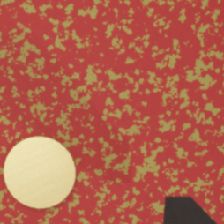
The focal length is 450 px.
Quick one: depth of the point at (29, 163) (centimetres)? 14.0 centimetres
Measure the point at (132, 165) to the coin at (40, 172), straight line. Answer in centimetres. 2.9 centimetres
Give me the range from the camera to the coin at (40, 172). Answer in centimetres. 14.1 centimetres
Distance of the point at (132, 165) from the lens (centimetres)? 14.3 centimetres
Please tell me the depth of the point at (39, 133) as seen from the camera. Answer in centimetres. 14.2 centimetres
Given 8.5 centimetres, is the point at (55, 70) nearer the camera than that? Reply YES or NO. NO
